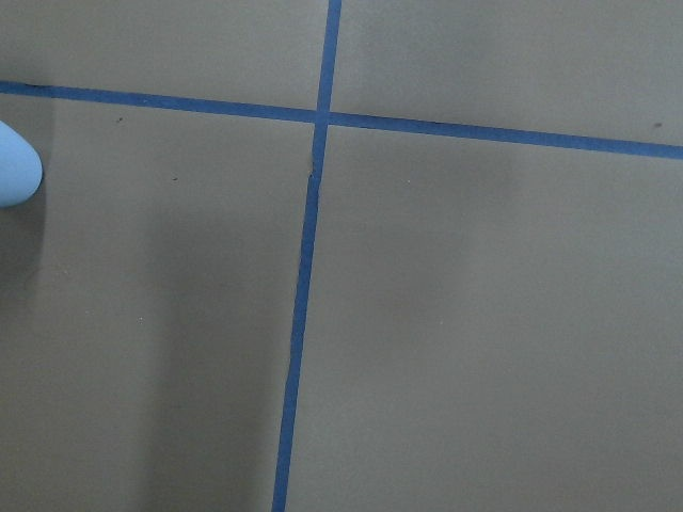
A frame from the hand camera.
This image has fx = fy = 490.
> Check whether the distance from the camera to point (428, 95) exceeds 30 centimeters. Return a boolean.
True
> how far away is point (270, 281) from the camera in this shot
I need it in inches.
It's about 15.2 inches away.
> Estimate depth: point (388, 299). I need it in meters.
I'd say 0.384 meters.
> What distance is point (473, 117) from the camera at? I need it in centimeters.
It's roughly 38.7 centimeters from the lens.
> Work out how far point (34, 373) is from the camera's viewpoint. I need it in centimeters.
That's 38.7 centimeters.
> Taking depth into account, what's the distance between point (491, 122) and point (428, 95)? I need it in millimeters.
Around 53 millimeters.
